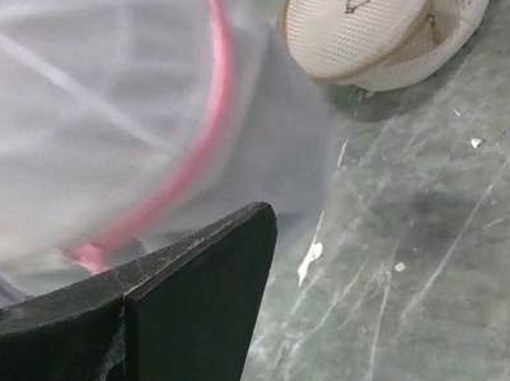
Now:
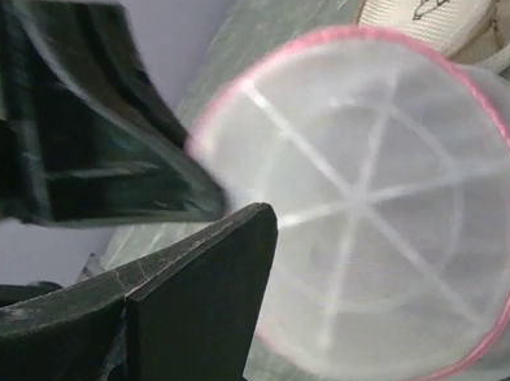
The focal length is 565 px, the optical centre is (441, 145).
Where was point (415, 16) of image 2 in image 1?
[348, 8]
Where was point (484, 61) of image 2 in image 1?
[423, 57]
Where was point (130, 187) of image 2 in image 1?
hidden
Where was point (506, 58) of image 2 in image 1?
[445, 54]
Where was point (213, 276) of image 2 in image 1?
on the gripper
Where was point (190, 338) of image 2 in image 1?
on the gripper
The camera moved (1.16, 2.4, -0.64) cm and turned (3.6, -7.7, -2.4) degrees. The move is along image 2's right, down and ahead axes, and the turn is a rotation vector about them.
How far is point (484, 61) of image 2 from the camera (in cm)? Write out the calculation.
Same point in image 1: (423, 57)
Lens distortion: small
Corrected for the turn = (423, 57) rotated by (-3.6, 7.7, 2.4) degrees = (502, 94)
Parallax in y = 94 - 61 = 33 px
Pixels from centre = 94 - 145 = -51 px
Depth = (focal length * move down - pixels from centre * move ahead) / parallax = (565 * 2.4 - (-51) * (-0.64)) / 33 = (1356 - 32.64) / 33 = 1323.36 / 33 = 40.1 cm
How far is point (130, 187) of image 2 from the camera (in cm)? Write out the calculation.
Same point in image 1: hidden, so can't triangulate
Depth by eye ~ 24.7 cm
